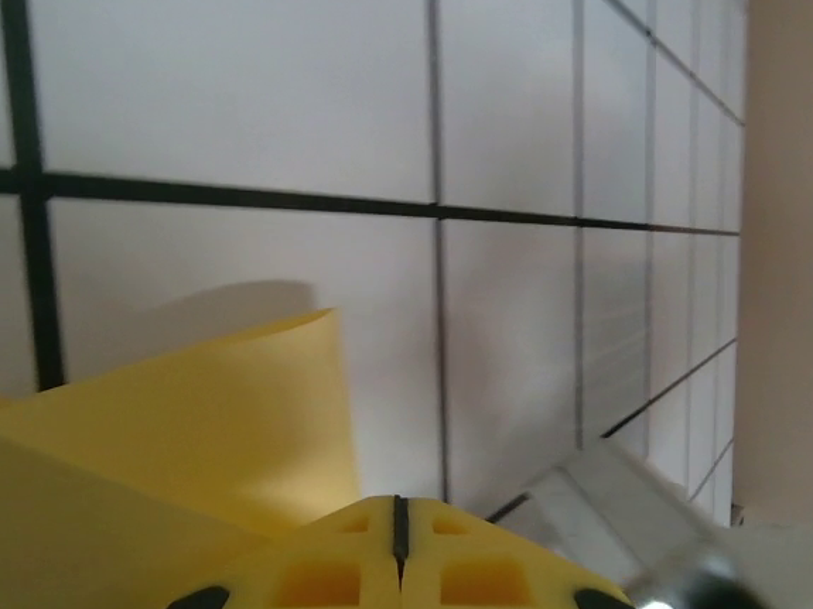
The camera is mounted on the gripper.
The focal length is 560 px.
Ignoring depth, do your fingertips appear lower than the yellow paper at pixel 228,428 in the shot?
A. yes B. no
A. yes
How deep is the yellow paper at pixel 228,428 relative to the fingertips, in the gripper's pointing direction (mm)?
15 mm
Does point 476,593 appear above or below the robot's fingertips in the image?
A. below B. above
A. below
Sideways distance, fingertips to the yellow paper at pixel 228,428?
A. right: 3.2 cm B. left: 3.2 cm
B. left: 3.2 cm
